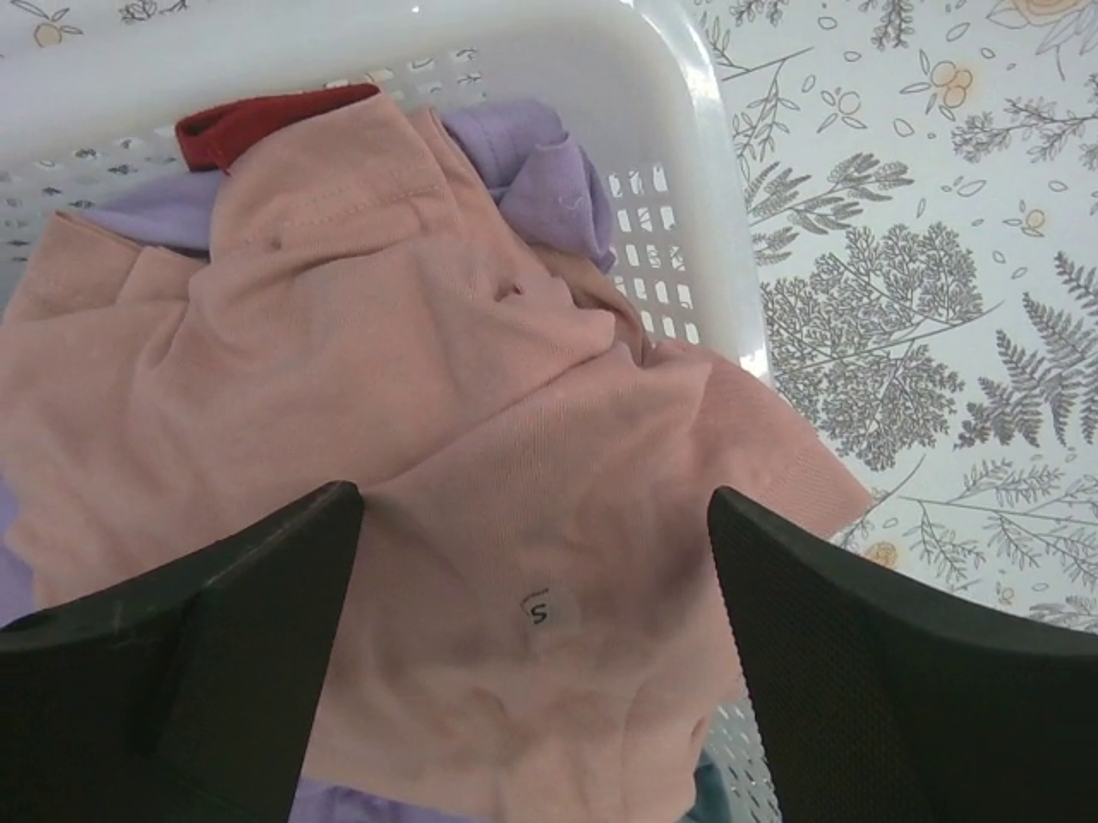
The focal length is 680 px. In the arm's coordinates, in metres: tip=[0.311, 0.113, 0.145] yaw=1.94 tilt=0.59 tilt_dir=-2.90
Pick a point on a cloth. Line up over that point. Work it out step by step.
Cloth: at (532, 669)
Spot straight below the gripper: (529, 499)
Gap right in the picture ≈ 0.000 m
Gap up in the picture ≈ -0.041 m
Picture right, in the arm's axes = (cos(yaw), sin(yaw)) = (cos(1.94), sin(1.94)) = (-0.361, 0.933)
Picture up, in the arm's axes = (-sin(yaw), cos(yaw)) = (-0.933, -0.361)
Move = gap right × picture right + gap up × picture up = 0.000 × (-0.361, 0.933) + (-0.041) × (-0.933, -0.361) = (0.038, 0.015) m
New position = tip + move = (0.311, 0.113) + (0.038, 0.015) = (0.349, 0.128) m
Length of the move = √(0.038² + 0.015²) = 0.041 m
Lined up to begin with (within 0.02 m)? 0.041 ≥ 0.02, so no
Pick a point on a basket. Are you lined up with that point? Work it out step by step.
Basket: at (623, 67)
Spot straight below the gripper: (529, 499)
Gap right in the picture ≈ 0.024 m
Gap up in the picture ≈ 0.094 m
Picture right, in the arm's axes = (cos(yaw), sin(yaw)) = (cos(1.94), sin(1.94)) = (-0.361, 0.933)
Picture up, in the arm's axes = (-sin(yaw), cos(yaw)) = (-0.933, -0.361)
Move = gap right × picture right + gap up × picture up = 0.024 × (-0.361, 0.933) + 0.094 × (-0.933, -0.361) = (-0.096, -0.012) m
New position = tip + move = (0.311, 0.113) + (-0.096, -0.012) = (0.215, 0.101) m
Length of the move = √((-0.096)² + (-0.012)²) = 0.097 m
Lined up (within 0.02 m)? 0.097 ≥ 0.02, so no
